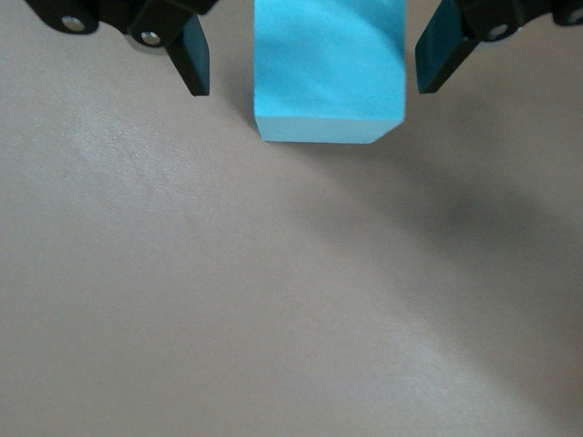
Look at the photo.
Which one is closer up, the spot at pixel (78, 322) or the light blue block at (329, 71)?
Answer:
the light blue block at (329, 71)
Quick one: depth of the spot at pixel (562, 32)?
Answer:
20.0 cm or so.
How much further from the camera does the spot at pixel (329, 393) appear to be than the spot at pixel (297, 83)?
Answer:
7.2 cm behind.
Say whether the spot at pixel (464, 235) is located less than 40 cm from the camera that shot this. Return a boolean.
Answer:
true
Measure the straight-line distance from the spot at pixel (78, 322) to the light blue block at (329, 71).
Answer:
It's about 19.2 cm.
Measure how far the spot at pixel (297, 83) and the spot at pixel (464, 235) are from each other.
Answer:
It's about 13.5 cm.
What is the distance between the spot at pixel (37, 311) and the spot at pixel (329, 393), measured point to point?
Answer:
Around 17.5 cm.
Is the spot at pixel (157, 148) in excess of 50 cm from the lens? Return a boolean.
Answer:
false
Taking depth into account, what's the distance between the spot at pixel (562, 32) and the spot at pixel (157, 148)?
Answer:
About 24.0 cm apart.
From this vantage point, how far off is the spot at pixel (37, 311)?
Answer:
Its depth is about 20.0 cm.
